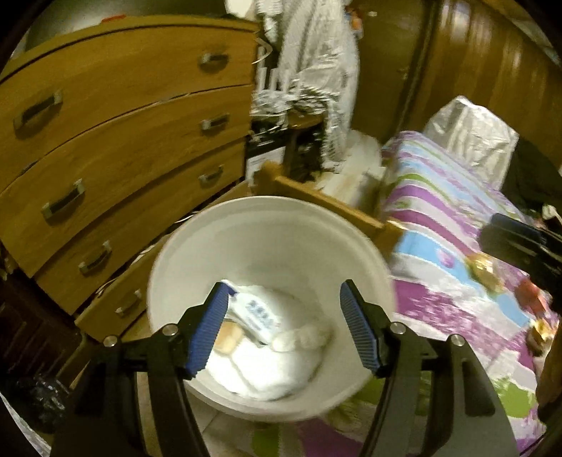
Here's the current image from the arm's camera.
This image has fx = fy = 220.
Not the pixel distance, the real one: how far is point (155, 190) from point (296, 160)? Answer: 0.722 meters.
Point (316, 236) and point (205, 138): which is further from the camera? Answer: Point (205, 138).
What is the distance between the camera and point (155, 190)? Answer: 0.475 meters.
